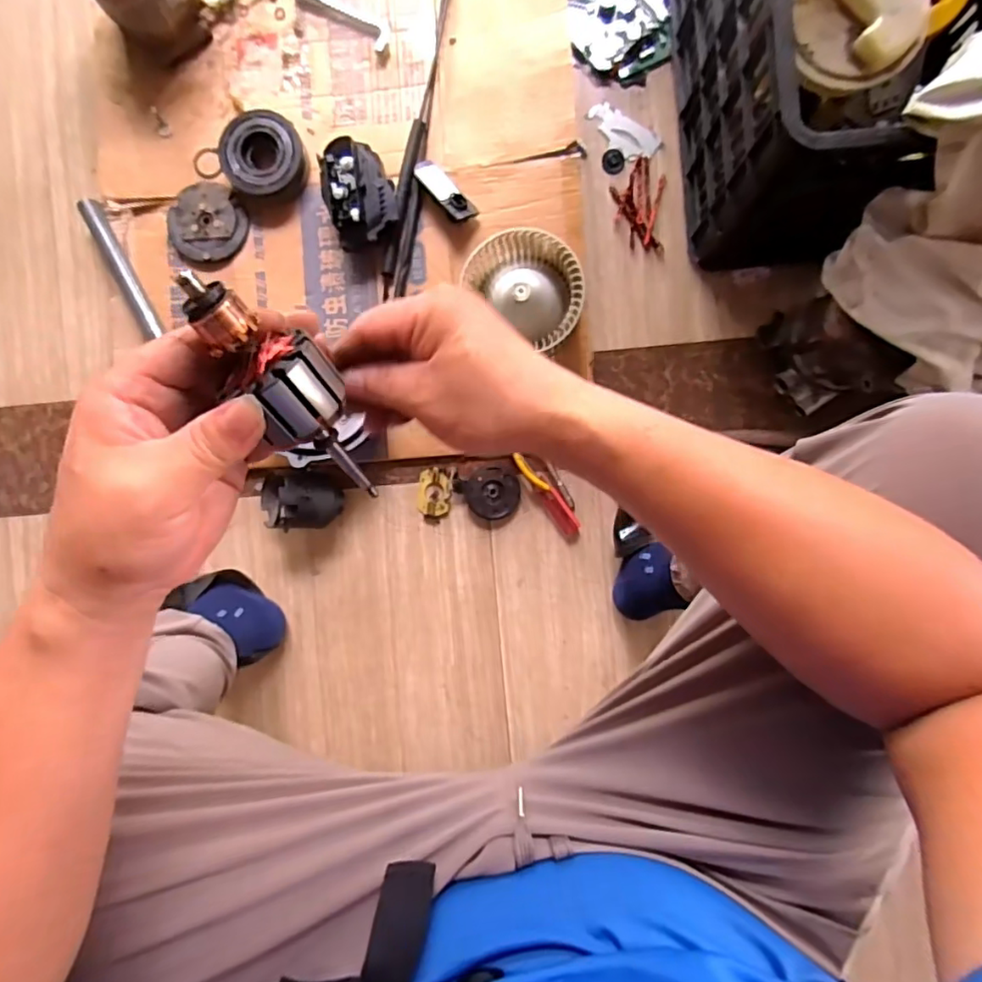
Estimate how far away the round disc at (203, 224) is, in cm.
76.0
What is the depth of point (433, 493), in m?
0.76
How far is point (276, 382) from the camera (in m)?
0.25
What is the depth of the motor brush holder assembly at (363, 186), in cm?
73.3
